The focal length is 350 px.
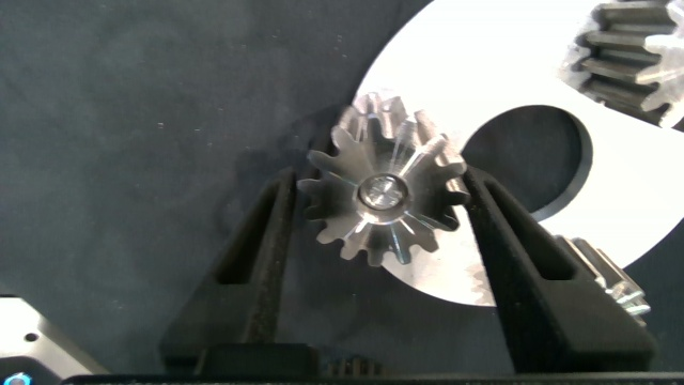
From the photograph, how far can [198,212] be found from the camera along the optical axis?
0.15 meters

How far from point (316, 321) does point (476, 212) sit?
0.364 ft

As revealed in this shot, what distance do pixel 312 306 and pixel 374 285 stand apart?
35mm

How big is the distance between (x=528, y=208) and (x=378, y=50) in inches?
3.50

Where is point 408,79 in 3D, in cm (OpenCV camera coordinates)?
(2.1, -3.8, 11.7)

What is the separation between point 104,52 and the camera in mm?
125

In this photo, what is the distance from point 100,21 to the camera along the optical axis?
0.12 metres

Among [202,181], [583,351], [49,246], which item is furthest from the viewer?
[49,246]

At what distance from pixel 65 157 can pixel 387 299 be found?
15.7 centimetres

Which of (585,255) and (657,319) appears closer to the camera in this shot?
(585,255)

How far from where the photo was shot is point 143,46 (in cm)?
12.3

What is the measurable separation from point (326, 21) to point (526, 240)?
92mm

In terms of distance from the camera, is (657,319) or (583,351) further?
(657,319)

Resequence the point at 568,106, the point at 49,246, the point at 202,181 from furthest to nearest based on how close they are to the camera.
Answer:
the point at 49,246, the point at 202,181, the point at 568,106

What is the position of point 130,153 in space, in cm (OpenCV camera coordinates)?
(-8.9, -1.6, 14.3)

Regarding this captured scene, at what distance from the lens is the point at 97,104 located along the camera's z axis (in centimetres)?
13.4

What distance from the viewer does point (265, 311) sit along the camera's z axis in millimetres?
78

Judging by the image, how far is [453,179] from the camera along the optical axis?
0.10 m

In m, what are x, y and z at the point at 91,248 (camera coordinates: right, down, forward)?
(-0.124, 0.027, 0.167)

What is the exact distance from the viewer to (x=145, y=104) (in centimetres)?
13.3

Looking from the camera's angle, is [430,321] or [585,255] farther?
[430,321]

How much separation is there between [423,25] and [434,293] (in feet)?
0.38

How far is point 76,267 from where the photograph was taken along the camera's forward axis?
173mm
